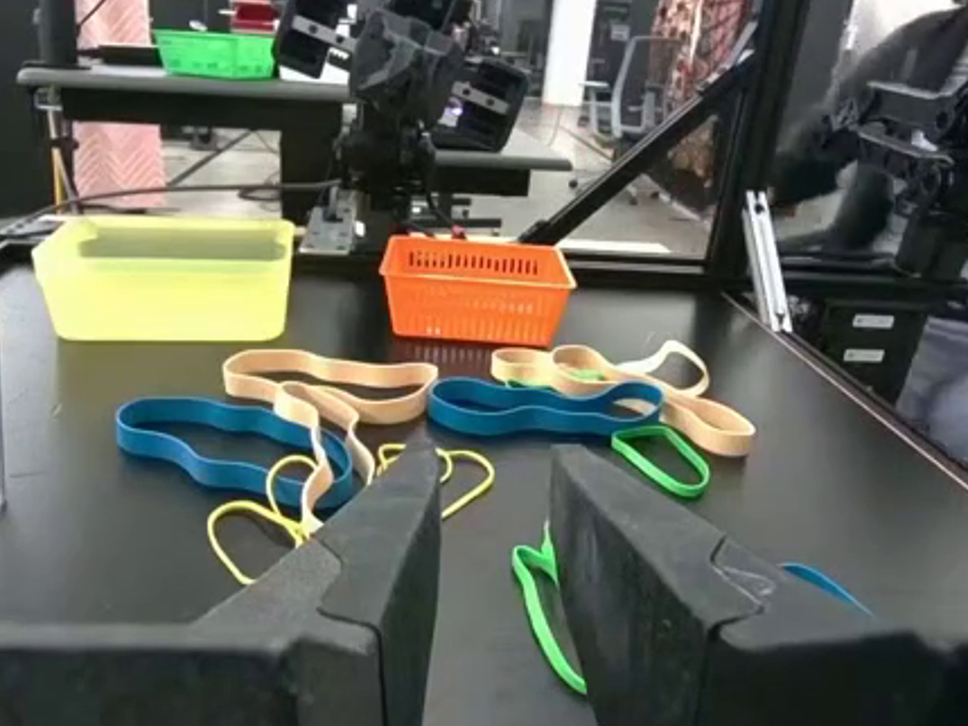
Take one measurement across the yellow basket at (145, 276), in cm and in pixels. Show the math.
True span ≈ 17.6 cm
Edges: (39, 278), (287, 278)
Span in the image = 287 - 39 = 248 px
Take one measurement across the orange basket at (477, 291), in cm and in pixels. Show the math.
True span ≈ 14.0 cm
Edges: (387, 285), (567, 298)
Span in the image = √((567 - 387)² + (298 - 285)²) = 180 px
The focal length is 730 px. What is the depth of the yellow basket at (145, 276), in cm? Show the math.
Distance = focal length × true span / span in the image = 730 × 17.6 / 248 = 51.8 cm
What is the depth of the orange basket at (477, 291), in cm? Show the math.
Distance = focal length × true span / span in the image = 730 × 14.0 / 180 = 56.8 cm
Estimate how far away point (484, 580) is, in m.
0.34
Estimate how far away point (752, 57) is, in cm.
68.7
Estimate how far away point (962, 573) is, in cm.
36.4
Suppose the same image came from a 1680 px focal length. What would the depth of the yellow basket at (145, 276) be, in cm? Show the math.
Distance = focal length × true span / span in the image = 1680 × 17.6 / 248 = 119.2 cm
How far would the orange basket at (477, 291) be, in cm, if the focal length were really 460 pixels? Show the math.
Distance = focal length × true span / span in the image = 460 × 14.0 / 180 = 35.8 cm
